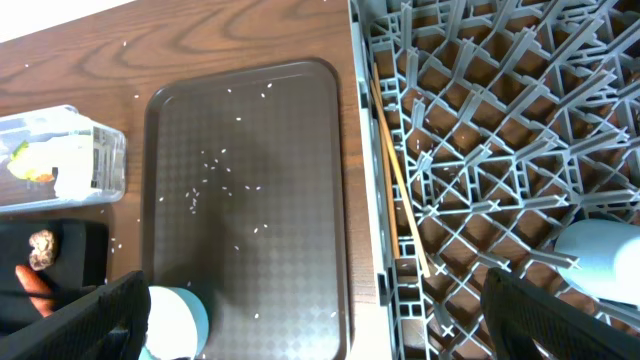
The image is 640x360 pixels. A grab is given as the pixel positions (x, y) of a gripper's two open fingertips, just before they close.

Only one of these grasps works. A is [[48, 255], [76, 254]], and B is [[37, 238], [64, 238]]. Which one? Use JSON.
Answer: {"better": "B", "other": "finger_hits_object"}

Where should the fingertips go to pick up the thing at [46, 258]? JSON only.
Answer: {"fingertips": [[39, 227], [62, 268]]}

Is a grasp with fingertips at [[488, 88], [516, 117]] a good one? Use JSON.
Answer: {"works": false, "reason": "misses"}

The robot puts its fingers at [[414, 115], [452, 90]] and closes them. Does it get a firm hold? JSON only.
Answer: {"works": false, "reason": "blocked"}

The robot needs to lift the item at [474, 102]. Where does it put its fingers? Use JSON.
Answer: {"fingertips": [[449, 116], [490, 88]]}

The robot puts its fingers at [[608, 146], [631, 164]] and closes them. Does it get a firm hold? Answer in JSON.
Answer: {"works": false, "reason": "finger_hits_object"}

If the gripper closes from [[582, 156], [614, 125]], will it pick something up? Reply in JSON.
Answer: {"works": true}

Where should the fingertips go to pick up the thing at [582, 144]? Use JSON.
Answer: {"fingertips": [[593, 125], [611, 156]]}

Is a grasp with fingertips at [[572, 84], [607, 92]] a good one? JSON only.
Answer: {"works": true}

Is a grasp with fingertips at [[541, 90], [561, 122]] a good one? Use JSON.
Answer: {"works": false, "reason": "misses"}

